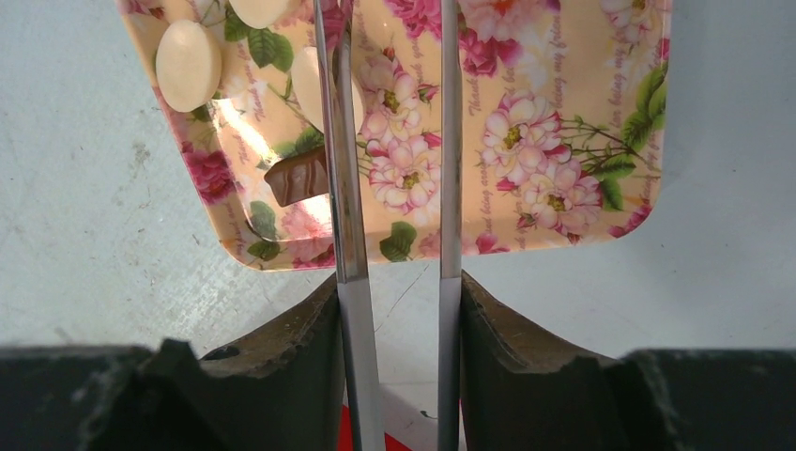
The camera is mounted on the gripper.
Q1. Which direction of camera yaw, right or left, would take the floral tray at pixel x=565, y=60 farther from the middle of the image? Return JSON.
A1. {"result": "left"}

Q2. Which way should the camera turn, right or left, for the floral tray at pixel x=565, y=60 to leave the frame before whatever is at the centre of the current view does? Return JSON.
A2. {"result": "left"}

